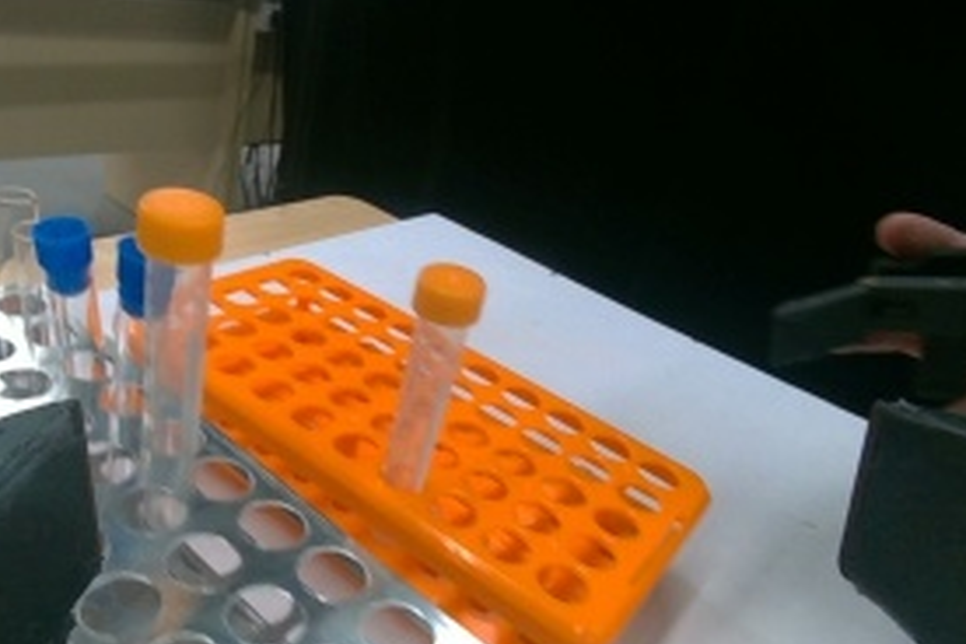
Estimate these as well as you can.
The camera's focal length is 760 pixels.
Seen from the reverse side of a transparent slide of this photo, which side of the orange-capped tube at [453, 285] is the orange cap at [180, 215] on: left or right?
Answer: Right.
For a viewer looking at a mirror reflection of this photo, which item sits on the left-hand side, the orange-capped tube or the orange cap at [180, 215]?
Answer: The orange-capped tube.
